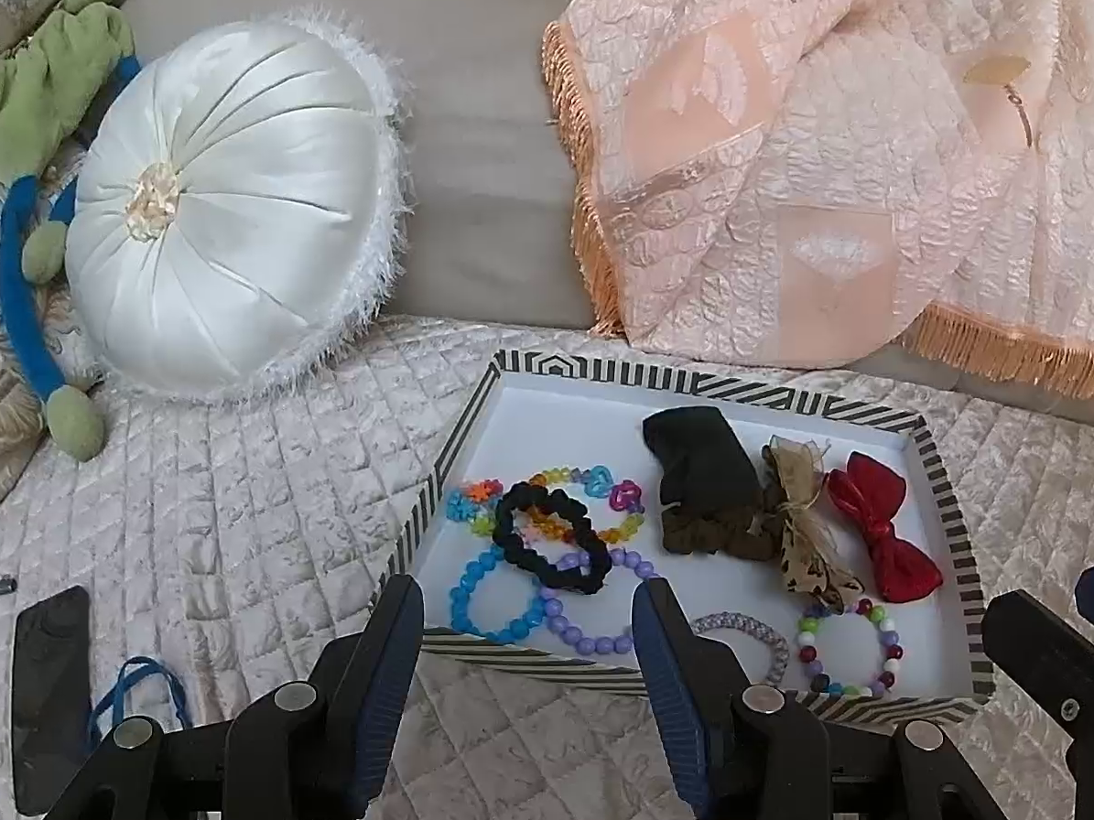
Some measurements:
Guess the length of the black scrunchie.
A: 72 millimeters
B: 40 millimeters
A: 72 millimeters
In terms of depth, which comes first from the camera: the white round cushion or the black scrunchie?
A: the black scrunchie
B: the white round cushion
A: the black scrunchie
